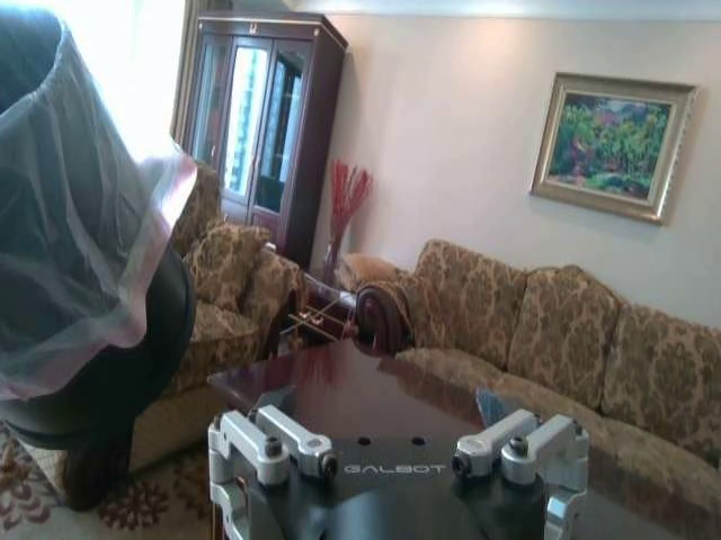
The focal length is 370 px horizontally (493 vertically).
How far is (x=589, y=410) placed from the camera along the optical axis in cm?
202.5

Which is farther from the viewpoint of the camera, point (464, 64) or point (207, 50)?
point (207, 50)

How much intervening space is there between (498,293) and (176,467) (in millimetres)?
1955

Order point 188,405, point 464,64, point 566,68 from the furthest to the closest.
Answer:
point 464,64 > point 566,68 > point 188,405

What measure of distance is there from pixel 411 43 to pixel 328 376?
8.416ft

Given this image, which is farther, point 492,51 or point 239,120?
point 239,120

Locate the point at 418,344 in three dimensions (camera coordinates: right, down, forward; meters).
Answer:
(0.327, 0.304, 2.138)

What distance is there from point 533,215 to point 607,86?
2.480 ft

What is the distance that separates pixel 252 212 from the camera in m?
3.303

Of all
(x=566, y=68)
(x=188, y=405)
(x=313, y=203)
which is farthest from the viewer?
(x=313, y=203)

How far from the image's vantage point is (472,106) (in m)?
2.806

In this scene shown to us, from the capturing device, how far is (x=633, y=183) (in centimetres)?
231.3

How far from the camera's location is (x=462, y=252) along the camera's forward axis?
2550mm

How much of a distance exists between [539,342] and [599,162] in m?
1.004

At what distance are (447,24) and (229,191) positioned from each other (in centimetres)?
221.2

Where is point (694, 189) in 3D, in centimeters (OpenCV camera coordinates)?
(200.1, -38.7, 218.0)

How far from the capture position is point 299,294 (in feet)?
6.244

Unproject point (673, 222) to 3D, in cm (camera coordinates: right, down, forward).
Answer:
(190.9, -24.4, 222.1)

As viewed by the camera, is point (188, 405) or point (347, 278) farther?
point (347, 278)

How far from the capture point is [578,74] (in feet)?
8.021

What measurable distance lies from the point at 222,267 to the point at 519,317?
1802mm

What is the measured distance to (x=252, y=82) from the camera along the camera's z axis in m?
3.367

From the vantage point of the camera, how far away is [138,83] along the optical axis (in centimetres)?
332.0
